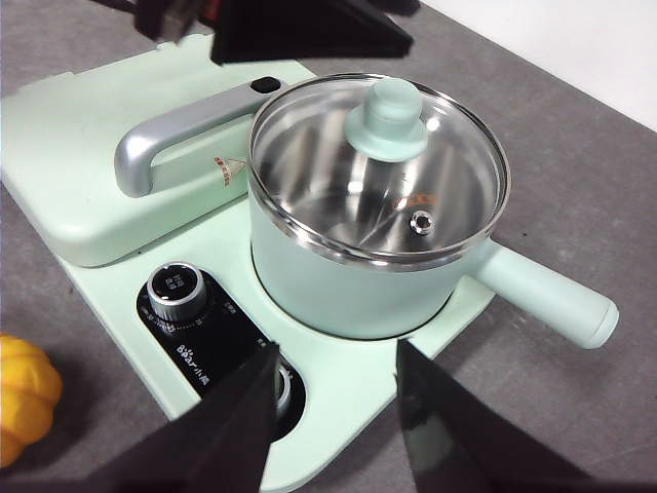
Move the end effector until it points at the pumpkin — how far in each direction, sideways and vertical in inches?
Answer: left: 7.0, down: 4.0
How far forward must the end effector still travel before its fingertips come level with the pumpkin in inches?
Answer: 4.6
